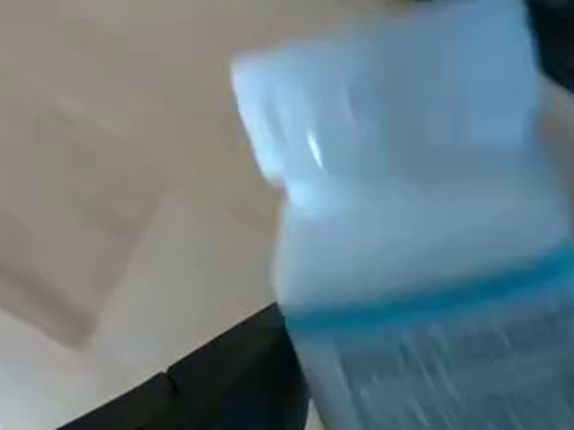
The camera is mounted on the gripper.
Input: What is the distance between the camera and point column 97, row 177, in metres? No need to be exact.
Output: 0.13
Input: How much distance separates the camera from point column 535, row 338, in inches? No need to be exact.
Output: 3
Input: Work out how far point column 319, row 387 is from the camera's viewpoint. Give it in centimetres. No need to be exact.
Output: 9
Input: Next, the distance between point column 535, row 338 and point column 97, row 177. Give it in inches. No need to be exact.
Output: 3
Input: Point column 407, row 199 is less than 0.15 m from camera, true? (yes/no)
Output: yes
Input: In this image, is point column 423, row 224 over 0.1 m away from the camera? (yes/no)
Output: no
